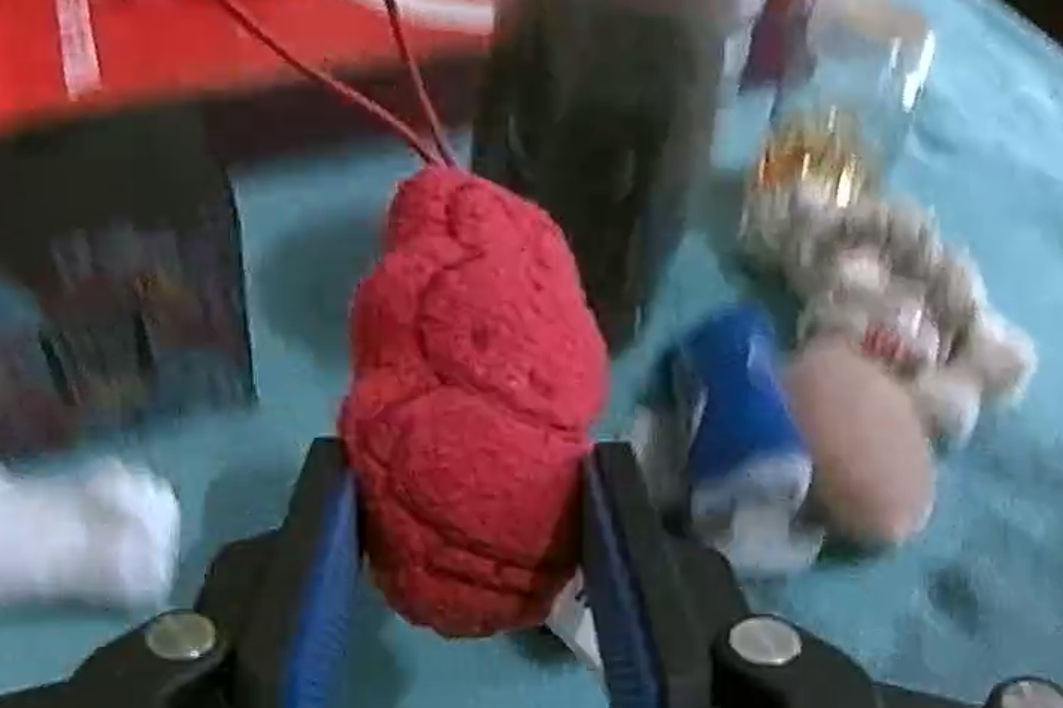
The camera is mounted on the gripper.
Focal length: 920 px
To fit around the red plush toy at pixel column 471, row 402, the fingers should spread 0.03 m.
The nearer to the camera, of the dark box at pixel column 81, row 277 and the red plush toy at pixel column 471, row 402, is the red plush toy.
